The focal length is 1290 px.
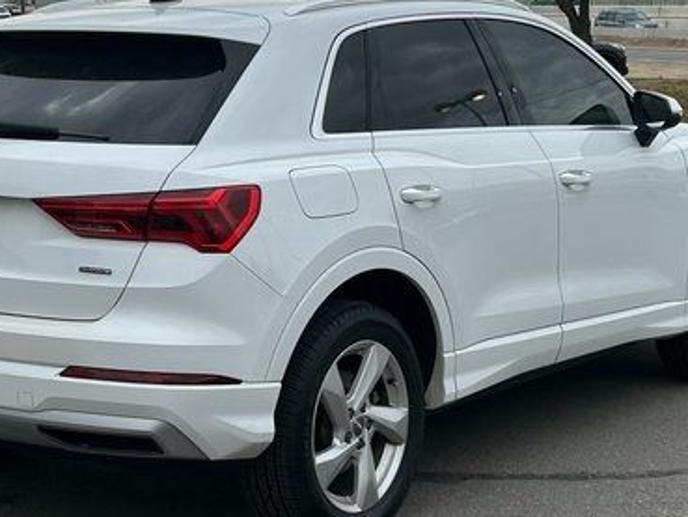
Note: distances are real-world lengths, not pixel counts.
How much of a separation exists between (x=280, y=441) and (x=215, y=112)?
1.00 metres

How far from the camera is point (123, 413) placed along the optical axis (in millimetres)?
3563

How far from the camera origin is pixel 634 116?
5.60m

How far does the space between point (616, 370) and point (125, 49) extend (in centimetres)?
342

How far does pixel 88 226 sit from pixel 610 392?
325cm

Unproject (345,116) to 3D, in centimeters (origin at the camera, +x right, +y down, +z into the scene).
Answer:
(1, -47, 422)

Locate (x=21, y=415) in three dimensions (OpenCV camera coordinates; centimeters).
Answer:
(-92, 45, 364)

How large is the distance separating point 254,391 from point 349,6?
5.00 ft

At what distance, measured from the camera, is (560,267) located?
16.4ft

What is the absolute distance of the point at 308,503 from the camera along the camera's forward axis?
156 inches

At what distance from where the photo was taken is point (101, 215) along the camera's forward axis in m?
3.61

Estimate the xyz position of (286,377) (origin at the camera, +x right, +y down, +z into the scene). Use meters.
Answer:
(-0.17, 0.36, 3.85)

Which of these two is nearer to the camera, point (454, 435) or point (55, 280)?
point (55, 280)

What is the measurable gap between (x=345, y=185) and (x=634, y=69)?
34.4 metres

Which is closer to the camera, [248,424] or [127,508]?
[248,424]

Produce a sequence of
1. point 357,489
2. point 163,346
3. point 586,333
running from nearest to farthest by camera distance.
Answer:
point 163,346 < point 357,489 < point 586,333

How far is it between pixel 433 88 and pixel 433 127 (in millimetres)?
196

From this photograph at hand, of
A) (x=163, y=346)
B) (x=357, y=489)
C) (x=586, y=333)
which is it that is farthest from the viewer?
(x=586, y=333)

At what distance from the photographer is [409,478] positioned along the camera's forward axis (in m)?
4.40

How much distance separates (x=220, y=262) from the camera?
3593 mm

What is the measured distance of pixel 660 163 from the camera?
18.5ft

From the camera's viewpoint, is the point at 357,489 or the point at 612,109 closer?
the point at 357,489

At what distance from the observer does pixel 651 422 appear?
5621 mm
